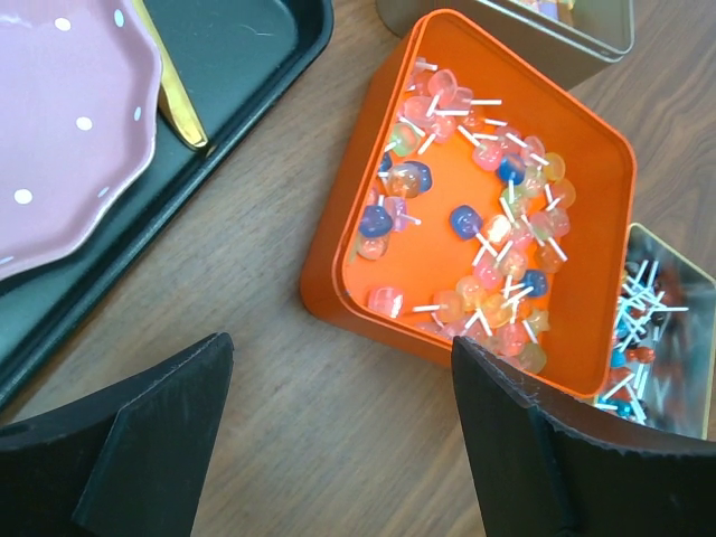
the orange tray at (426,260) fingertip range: 15 cm
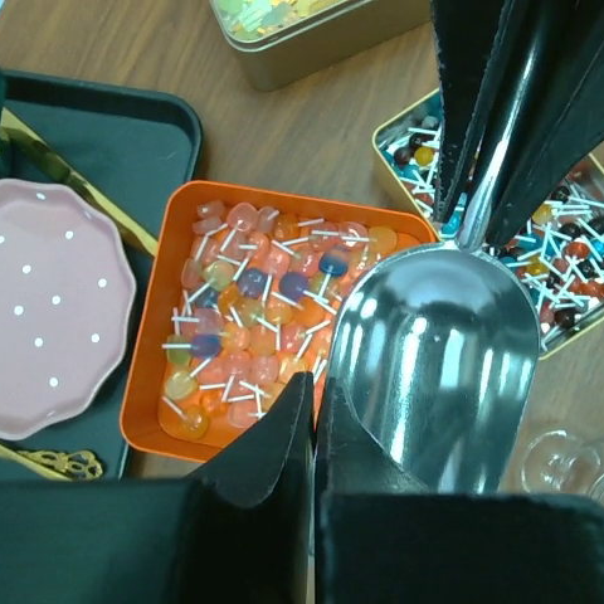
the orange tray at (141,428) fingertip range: 24 cm
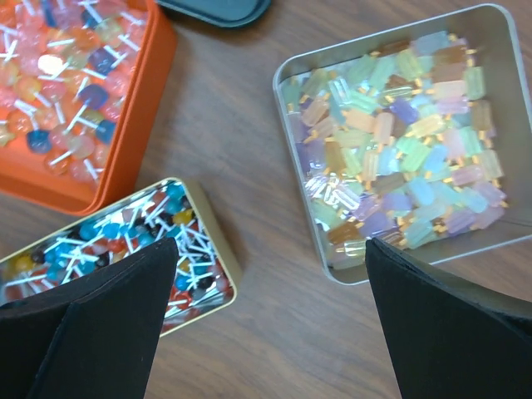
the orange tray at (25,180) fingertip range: 29 cm
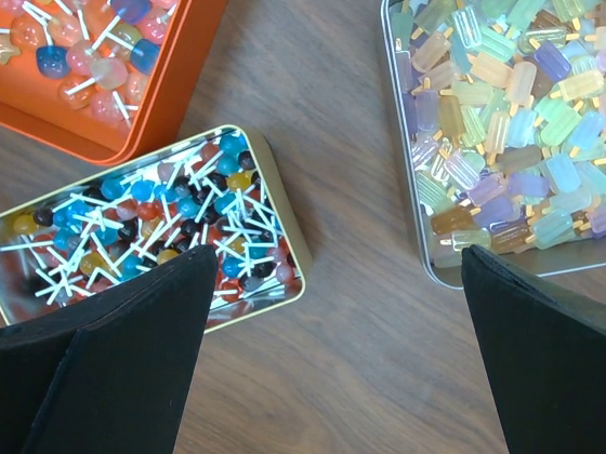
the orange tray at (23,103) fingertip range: 28 cm
